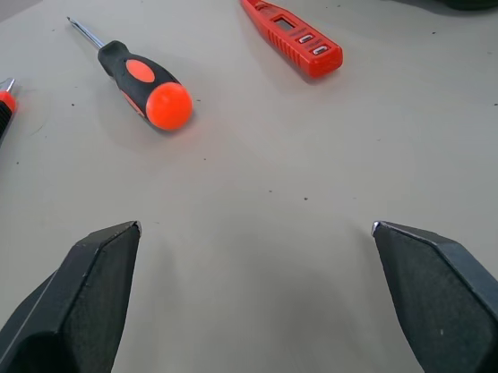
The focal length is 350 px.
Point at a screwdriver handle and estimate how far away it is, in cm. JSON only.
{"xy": [150, 89], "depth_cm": 16.0}
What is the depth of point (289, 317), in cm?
10.6
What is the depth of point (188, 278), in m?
0.12
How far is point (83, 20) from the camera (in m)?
0.24
